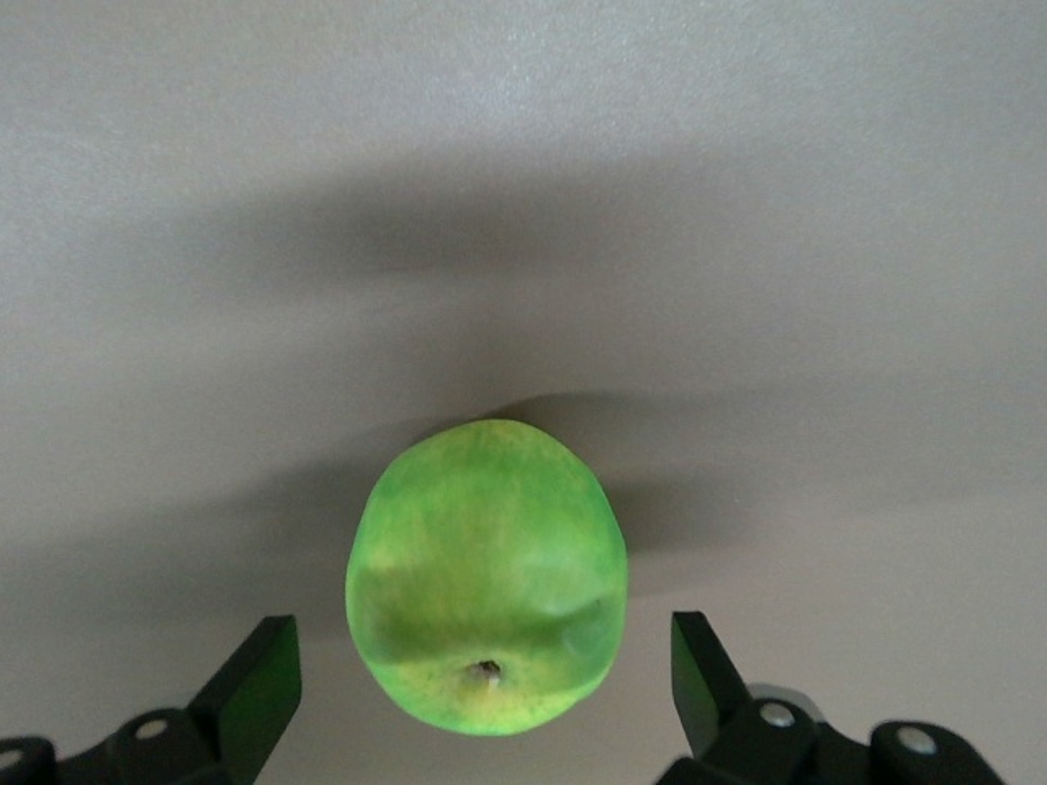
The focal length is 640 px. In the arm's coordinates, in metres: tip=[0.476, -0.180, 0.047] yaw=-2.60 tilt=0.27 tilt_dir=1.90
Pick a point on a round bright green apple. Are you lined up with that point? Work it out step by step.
Round bright green apple: at (486, 578)
Going straight down, the gripper lands at: (485, 625)
Error right in the image ≈ 0.001 m
Error up in the image ≈ 0.021 m
Image right, in the arm's axes = (cos(yaw), sin(yaw)) = (cos(-2.60), sin(-2.60)) = (-0.857, -0.516)
Image up, in the arm's axes = (-sin(yaw), cos(yaw)) = (0.516, -0.857)
Move = error right × image right + error up × image up = 0.001 × (-0.857, -0.516) + 0.021 × (0.516, -0.857) = (0.010, -0.019) m
Target = tip + move = (0.476, -0.180) + (0.010, -0.019) = (0.486, -0.199) m
Length of the move = √(0.010² + (-0.019)²) = 0.021 m
Lined up (within 0.02 m)? 0.021 ≥ 0.02, so no
